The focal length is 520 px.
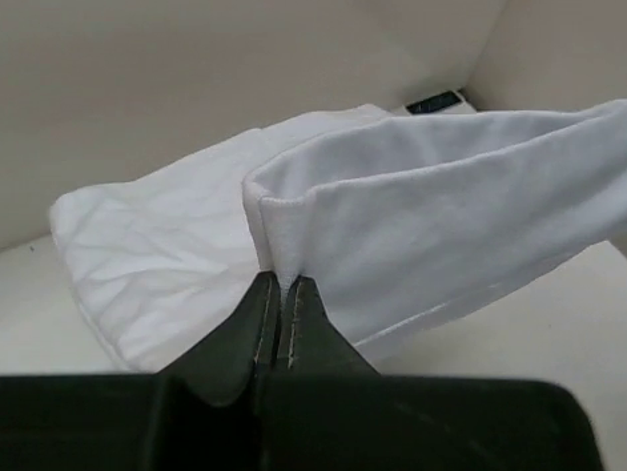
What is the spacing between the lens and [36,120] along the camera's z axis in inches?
18.25

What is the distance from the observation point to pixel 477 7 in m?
0.730

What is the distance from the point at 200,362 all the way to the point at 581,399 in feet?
2.099

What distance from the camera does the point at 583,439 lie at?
32mm

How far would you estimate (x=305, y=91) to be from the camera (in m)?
0.654

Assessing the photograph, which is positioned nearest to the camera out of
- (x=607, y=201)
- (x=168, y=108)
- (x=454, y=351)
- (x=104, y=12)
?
(x=607, y=201)

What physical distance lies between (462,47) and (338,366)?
31.67 inches

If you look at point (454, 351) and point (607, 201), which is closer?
point (607, 201)

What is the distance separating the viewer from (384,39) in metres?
0.663

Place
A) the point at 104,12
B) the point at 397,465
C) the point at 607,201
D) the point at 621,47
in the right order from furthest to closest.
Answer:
the point at 621,47 → the point at 104,12 → the point at 607,201 → the point at 397,465

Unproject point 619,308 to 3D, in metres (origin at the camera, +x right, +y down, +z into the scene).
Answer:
(0.404, 0.096, 0.690)

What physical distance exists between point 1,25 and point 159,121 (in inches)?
7.61

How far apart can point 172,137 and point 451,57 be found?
45.7 cm

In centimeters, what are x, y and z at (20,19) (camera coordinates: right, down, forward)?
(-21.8, -16.1, 38.0)

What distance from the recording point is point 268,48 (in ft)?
1.842

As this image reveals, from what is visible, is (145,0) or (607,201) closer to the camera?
(607,201)

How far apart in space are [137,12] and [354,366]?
435mm

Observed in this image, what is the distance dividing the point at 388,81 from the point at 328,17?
193mm

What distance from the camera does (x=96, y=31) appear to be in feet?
1.391

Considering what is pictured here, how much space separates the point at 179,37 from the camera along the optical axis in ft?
1.577

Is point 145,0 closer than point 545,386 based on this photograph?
No

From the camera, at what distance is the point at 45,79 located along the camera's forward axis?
434mm

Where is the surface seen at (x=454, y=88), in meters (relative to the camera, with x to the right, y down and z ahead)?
(0.238, -0.249, 0.880)
